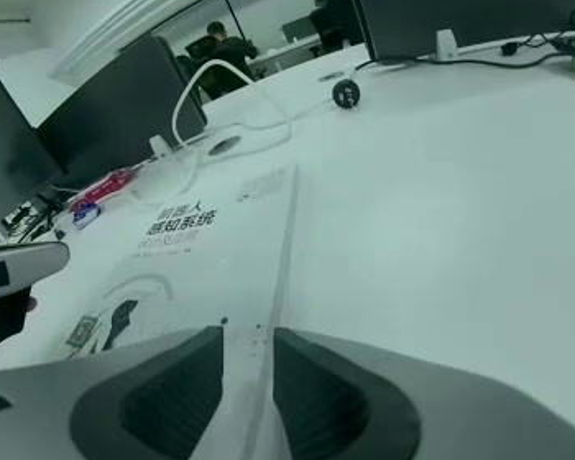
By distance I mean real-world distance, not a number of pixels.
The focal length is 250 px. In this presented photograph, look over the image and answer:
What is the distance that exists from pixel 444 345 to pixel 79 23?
4.357 meters

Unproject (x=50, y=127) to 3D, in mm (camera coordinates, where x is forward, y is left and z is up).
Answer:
(447, 627, 266)

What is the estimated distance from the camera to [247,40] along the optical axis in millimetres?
2752

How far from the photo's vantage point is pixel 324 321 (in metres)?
0.135

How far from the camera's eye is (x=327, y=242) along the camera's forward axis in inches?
6.96

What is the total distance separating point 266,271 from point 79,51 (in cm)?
408.9

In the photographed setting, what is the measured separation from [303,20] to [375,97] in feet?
9.911

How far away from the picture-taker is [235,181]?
29.5 cm

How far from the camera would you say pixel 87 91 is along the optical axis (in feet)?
1.315

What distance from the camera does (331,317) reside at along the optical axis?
5.32 inches

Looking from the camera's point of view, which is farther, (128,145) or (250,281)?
(128,145)

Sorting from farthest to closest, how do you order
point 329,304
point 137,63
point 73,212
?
point 73,212 → point 137,63 → point 329,304

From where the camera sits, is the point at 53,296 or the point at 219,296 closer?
the point at 219,296

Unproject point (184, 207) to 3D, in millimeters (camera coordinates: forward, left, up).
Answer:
(273, 119, 25)

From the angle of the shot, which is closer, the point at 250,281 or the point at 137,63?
the point at 250,281

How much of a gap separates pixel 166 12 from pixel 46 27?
6.320ft

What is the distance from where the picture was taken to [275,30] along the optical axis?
2.721 meters

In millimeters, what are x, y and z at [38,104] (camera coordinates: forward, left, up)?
(1979, 3152, 1573)

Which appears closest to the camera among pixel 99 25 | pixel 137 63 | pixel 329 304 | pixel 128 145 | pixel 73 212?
pixel 329 304

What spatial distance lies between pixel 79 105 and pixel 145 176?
26.2 cm

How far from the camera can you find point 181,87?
1.405ft

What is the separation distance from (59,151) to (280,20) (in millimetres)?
3373

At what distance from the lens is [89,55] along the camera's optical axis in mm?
2270
